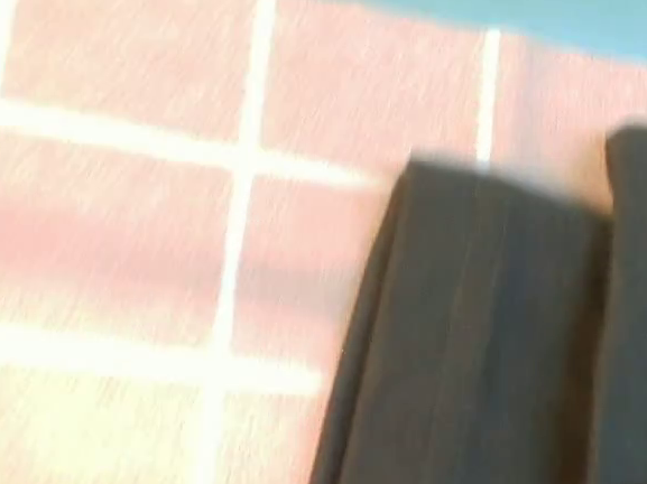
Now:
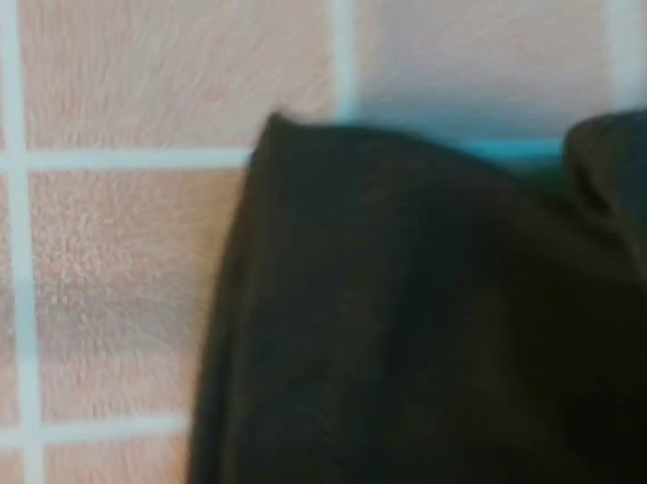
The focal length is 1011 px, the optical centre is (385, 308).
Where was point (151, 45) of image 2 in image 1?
[352, 95]
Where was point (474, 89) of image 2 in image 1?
[573, 171]
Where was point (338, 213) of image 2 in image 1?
[463, 240]
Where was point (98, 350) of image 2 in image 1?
[275, 305]
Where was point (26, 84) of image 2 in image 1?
[262, 105]
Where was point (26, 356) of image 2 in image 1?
[224, 300]
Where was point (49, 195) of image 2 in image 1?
[263, 187]
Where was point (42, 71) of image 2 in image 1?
[274, 98]
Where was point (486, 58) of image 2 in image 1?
[584, 151]
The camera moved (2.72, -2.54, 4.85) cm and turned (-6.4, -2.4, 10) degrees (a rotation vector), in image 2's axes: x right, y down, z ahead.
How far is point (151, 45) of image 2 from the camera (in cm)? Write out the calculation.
In image 1: (352, 95)
Lens distortion: small
With the camera's turn undone = (352, 95) rotated by (6.4, 2.4, -10) degrees = (346, -20)
Disparity in x = 346 - 151 = 195 px
Pixels from centre = 346 - 385 = -39 px
Depth = (focal length * move right - pixels from centre * move ahead) / disparity = (1011 * 2.72 - (-39) * 4.85) / 195 = (2749.92 - (-189.15)) / 195 = 2939.07 / 195 = 15.1 cm
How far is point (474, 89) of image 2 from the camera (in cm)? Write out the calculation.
In image 1: (573, 171)
Lens distortion: small
With the camera's turn undone = (573, 171) rotated by (6.4, 2.4, -10) degrees = (584, 17)
Disparity in x = 584 - 474 = 110 px
Pixels from centre = 584 - 385 = 199 px
Depth = (focal length * move right - pixels from centre * move ahead) / disparity = (1011 * 2.72 - 199 * 4.85) / 110 = (2749.92 - 965.15) / 110 = 1784.77 / 110 = 16.2 cm
